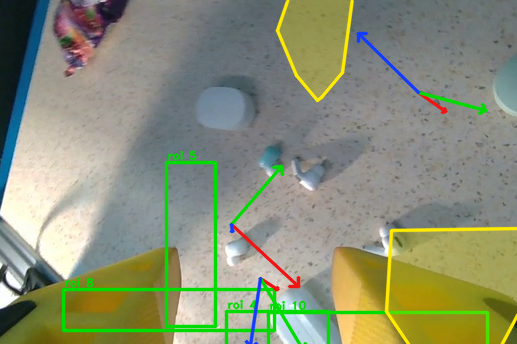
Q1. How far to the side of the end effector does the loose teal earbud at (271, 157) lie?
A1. right: 1.6cm

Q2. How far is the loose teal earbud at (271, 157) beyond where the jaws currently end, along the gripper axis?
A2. approx. 19.5cm

